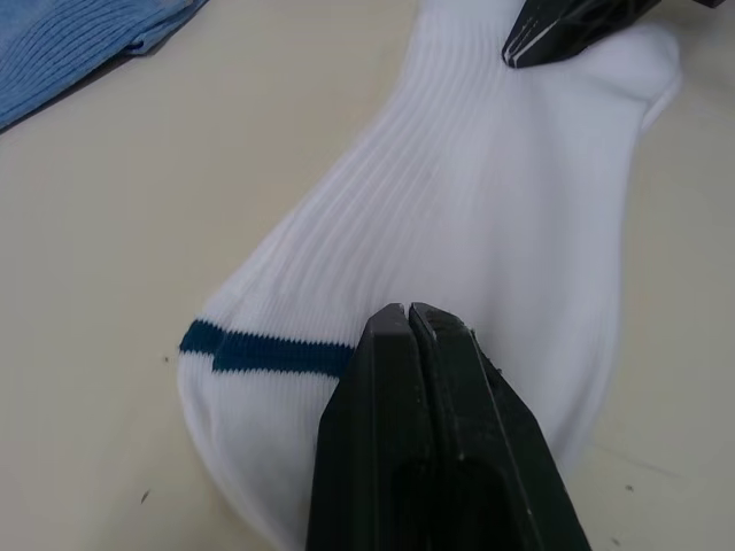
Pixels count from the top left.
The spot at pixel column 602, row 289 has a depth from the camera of 4.1 in.
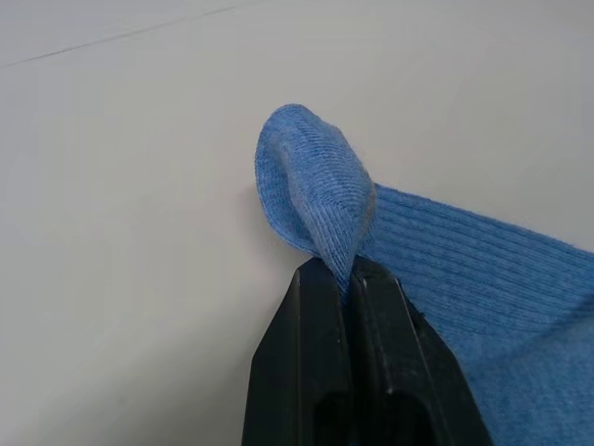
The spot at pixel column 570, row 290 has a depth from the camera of 4.2 in.
